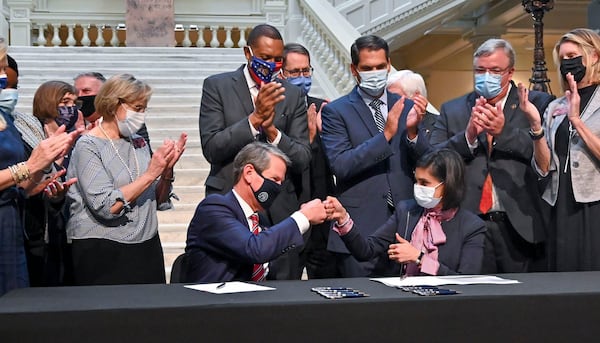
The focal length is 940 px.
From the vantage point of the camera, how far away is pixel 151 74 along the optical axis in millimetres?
11320

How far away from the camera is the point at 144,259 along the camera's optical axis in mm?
4367

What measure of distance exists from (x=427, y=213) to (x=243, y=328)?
1629 millimetres

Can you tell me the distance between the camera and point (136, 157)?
4.43m

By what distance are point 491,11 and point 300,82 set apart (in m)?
10.3

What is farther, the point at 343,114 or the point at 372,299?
the point at 343,114

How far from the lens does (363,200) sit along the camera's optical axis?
4.60 metres

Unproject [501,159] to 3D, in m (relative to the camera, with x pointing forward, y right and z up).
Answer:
(4.55, 0.98, 0.06)

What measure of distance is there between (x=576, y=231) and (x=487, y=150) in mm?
588

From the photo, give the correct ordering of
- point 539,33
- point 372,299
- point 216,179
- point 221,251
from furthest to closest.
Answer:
point 539,33
point 216,179
point 221,251
point 372,299

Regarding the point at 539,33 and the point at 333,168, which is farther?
the point at 539,33

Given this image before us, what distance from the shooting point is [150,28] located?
1343cm

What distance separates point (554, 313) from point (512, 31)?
46.2 feet

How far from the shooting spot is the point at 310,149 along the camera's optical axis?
4.76 m

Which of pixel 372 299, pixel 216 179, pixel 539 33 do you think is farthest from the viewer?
pixel 539 33

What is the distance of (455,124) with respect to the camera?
471cm

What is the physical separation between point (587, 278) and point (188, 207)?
178 inches

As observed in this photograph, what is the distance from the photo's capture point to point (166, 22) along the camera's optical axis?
13359mm

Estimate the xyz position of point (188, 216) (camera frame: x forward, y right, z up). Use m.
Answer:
(7.40, -0.88, -0.36)

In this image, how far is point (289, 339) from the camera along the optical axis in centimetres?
290

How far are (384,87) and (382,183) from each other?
1.62 ft

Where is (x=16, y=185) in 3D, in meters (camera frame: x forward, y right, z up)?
(4.00, -1.21, -0.06)
